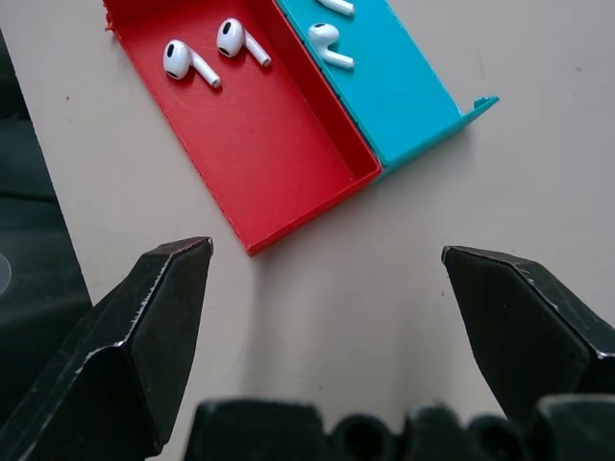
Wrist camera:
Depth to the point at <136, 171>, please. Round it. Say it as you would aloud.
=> eight inches
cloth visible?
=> no
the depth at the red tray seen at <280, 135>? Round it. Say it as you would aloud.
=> eight inches
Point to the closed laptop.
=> closed laptop not found
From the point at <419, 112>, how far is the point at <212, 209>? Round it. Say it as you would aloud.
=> five inches
